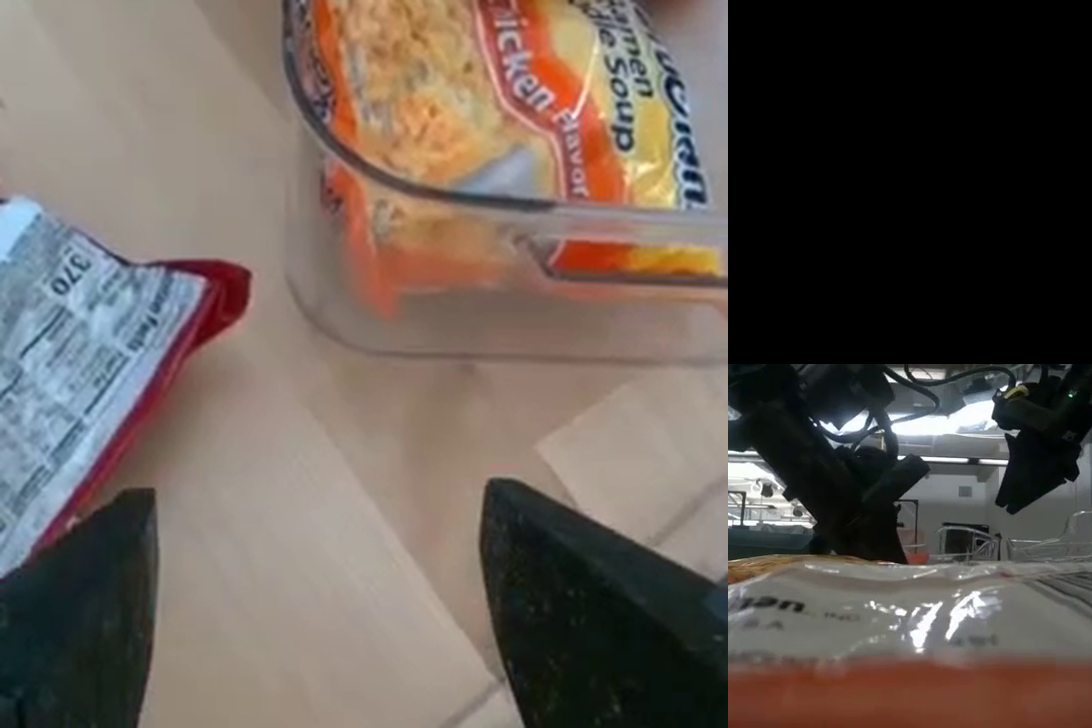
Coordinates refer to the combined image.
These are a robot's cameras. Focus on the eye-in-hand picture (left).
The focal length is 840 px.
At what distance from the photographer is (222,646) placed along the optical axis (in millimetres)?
214

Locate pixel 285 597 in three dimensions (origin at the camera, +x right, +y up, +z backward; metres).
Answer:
(-0.021, -0.062, -0.221)

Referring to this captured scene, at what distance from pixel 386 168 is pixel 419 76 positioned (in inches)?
1.21

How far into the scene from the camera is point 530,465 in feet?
0.803

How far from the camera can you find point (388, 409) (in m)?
0.243

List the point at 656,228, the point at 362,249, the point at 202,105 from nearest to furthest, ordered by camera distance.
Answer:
the point at 656,228 → the point at 362,249 → the point at 202,105

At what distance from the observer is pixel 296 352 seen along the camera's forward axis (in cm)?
24.4

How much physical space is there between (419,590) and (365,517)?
0.024 metres

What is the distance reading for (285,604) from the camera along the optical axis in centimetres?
22.0

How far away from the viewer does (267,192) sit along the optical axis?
0.259 metres

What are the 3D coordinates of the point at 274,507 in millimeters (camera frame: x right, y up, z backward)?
(-25, -39, -228)

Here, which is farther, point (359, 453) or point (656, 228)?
point (359, 453)

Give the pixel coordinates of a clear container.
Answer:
[574, 238]

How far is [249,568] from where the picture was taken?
22.2 cm

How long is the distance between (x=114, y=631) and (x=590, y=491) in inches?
7.47

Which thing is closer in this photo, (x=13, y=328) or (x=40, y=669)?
(x=40, y=669)

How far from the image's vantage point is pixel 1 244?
0.214 m

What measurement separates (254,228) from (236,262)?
13 mm
